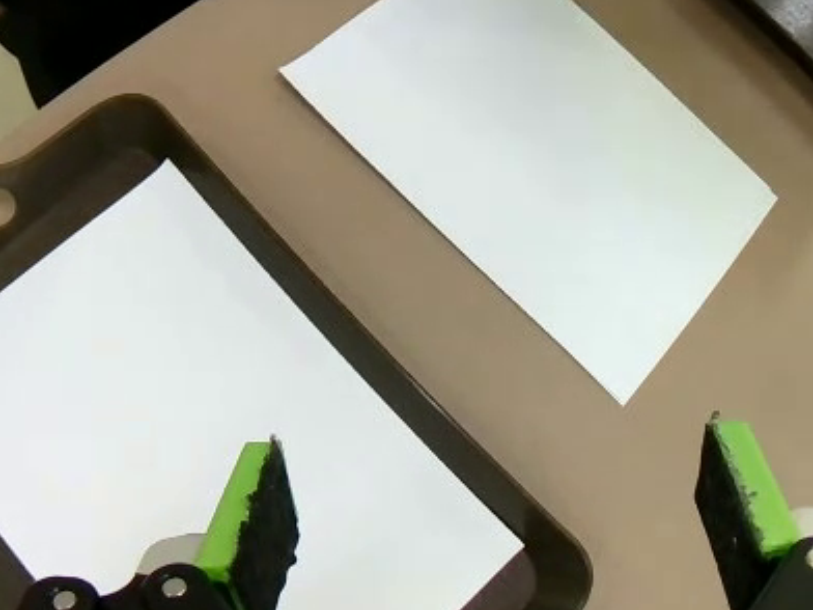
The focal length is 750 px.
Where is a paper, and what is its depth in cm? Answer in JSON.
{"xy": [486, 96], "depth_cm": 49.8}
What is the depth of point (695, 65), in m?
0.560
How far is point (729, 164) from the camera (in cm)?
53.1
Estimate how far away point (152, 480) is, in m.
0.352
